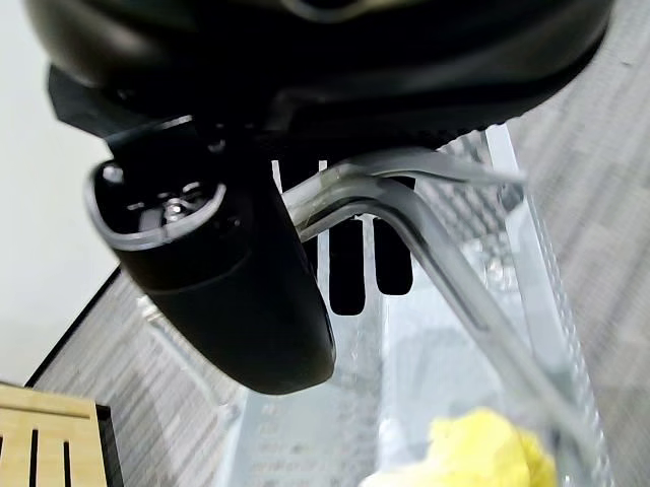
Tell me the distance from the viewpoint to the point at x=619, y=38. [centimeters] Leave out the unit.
78.5

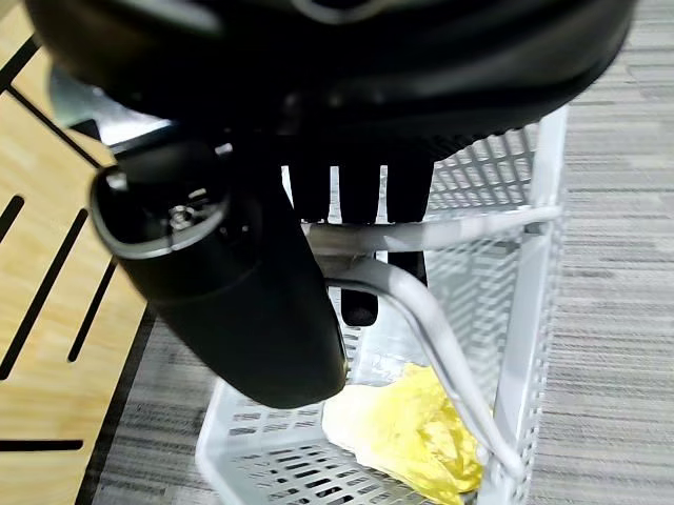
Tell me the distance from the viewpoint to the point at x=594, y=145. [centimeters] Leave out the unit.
75.7

